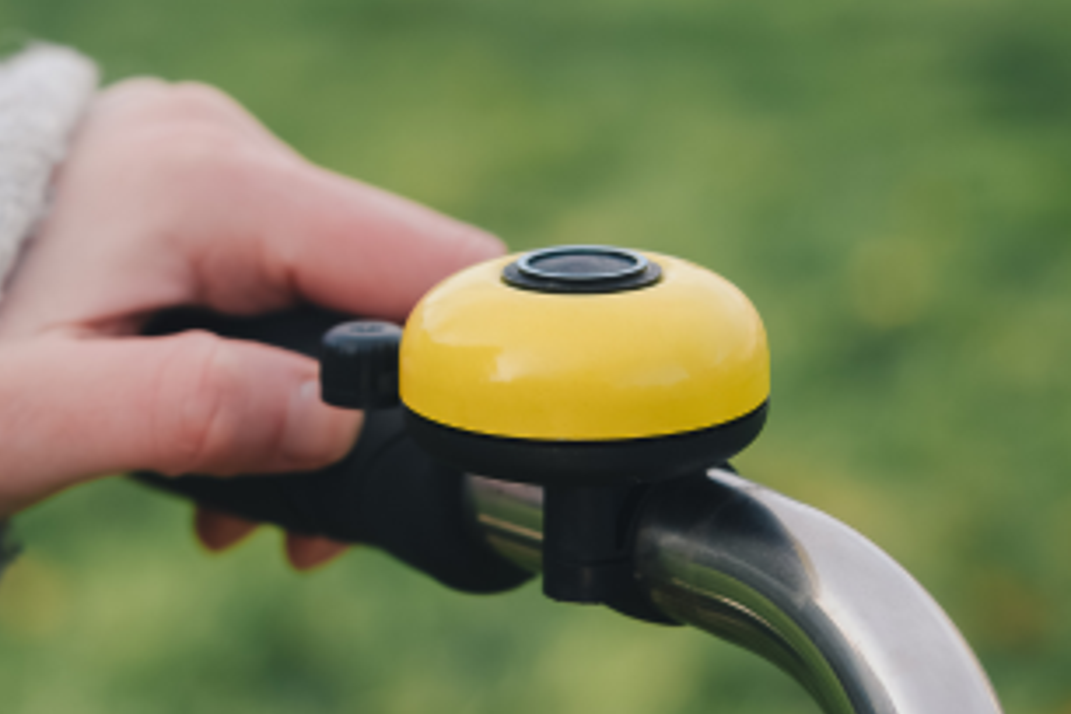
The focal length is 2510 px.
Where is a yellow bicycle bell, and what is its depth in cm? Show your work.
Pixel: (572, 390)
Endpoints: (323, 362), (764, 411)
Size in pixels = sqrt((764 - 323)^2 + (411 - 362)^2) = 444 px
Real size: about 6.6 cm
Distance from the camera = focal length * real size / size in pixels = 2510 * 6.6 / 444 = 37.3 cm
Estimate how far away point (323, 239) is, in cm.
47.5
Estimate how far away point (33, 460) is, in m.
0.463
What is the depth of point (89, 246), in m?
0.479
